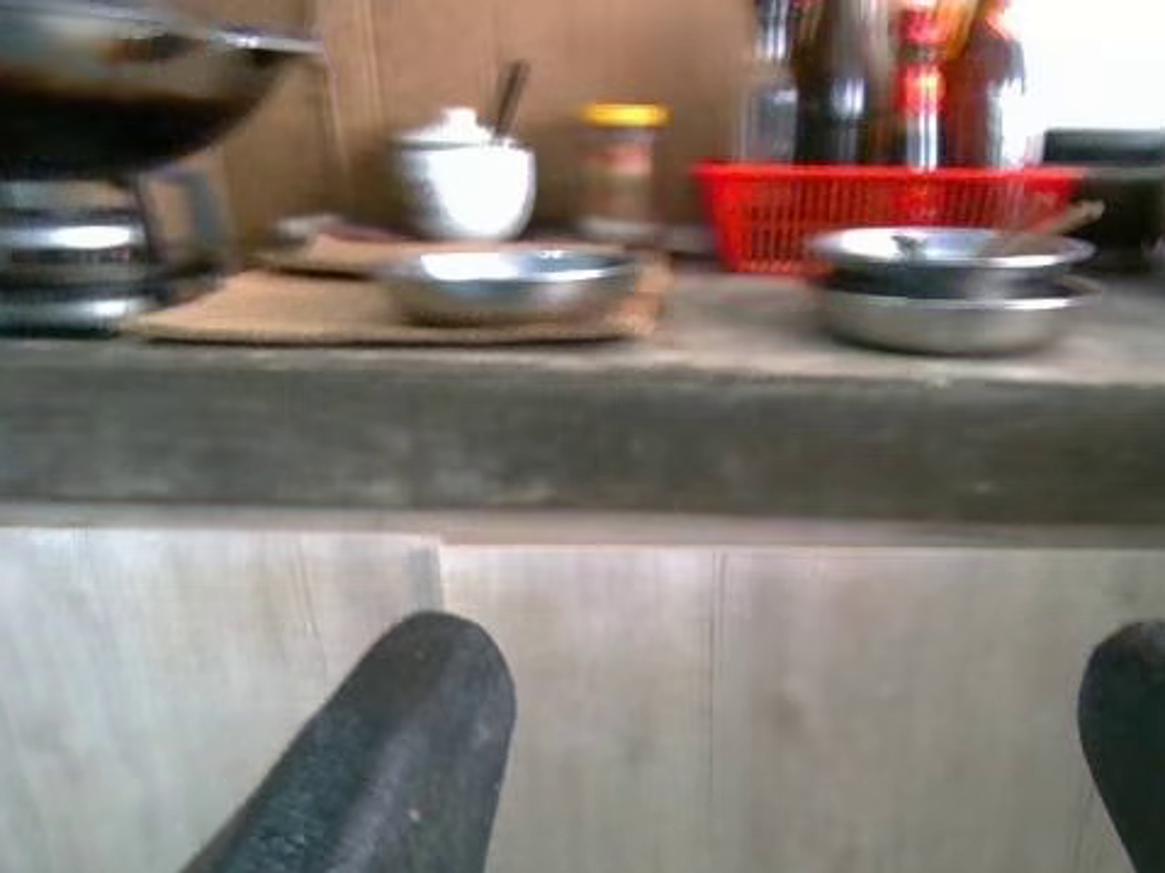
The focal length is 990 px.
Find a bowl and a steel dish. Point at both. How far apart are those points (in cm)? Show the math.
Bowl: at (558, 280), depth ≈ 51.5 cm
Steel dish: at (888, 261), depth ≈ 53.1 cm
Offset in the image plane ≈ 17.6 cm
Depth offset = 53.1 - 51.5 = 1.6 cm
Total distance = √(offset in the image plane² + depth offset²) = √(17.6² + 1.6²) = 17.7 cm
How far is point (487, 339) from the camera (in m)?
0.528
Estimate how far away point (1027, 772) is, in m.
0.599
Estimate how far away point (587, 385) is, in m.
0.496
